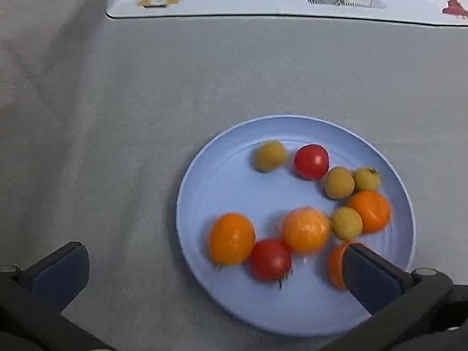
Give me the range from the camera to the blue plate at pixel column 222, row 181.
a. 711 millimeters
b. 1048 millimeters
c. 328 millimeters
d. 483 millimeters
c
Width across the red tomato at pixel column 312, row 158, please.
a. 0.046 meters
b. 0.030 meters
b
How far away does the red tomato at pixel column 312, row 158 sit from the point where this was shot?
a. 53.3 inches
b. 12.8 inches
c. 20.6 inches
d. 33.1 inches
b
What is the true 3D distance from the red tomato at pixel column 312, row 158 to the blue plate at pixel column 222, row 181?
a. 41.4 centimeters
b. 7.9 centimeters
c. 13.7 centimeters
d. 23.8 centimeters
b
